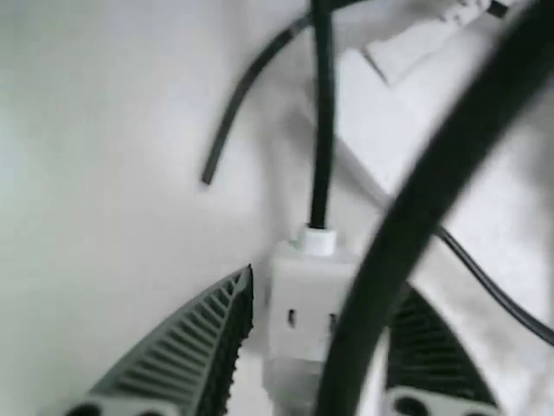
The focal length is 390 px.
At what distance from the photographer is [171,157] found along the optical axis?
0.503 ft

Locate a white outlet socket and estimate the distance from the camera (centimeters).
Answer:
[303, 321], 11.2 centimeters

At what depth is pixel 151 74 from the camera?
6.02 inches

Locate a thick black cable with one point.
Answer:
[407,225]

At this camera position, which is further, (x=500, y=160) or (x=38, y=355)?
(x=38, y=355)

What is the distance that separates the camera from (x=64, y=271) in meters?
0.168

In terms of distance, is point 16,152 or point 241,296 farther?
point 16,152

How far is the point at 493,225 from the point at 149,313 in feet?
0.455

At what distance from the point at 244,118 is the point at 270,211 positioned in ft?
0.123

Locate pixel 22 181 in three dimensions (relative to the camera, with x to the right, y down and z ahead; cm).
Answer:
(-10.5, -1.2, 16.1)

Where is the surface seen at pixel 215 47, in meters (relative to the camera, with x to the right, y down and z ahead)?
(-0.023, -0.060, 0.145)

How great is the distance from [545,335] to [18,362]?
211mm

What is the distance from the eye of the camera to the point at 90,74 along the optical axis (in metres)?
0.156

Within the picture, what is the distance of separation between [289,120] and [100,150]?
78 millimetres

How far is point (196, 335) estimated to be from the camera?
96 millimetres

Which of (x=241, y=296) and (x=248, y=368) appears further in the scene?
(x=248, y=368)

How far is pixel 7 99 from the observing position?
0.515 feet

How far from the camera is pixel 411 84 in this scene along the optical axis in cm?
14.0

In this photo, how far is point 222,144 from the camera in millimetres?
150
